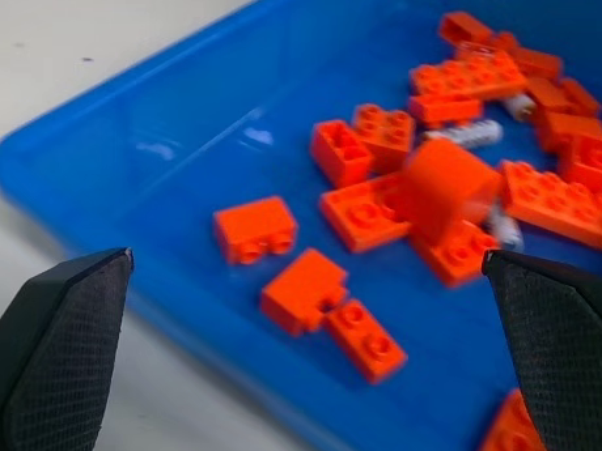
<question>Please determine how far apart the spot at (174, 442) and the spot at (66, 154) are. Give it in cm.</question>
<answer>Approximately 11.2 cm.</answer>
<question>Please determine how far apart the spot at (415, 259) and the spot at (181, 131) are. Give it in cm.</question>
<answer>Approximately 12.4 cm.</answer>
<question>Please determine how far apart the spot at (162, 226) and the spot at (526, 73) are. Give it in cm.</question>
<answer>Approximately 25.6 cm.</answer>
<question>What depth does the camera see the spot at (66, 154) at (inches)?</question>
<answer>7.4 in.</answer>
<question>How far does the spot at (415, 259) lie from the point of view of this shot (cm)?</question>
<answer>Approximately 23.5 cm.</answer>
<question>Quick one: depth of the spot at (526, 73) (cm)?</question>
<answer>The spot at (526, 73) sits about 34.1 cm away.</answer>
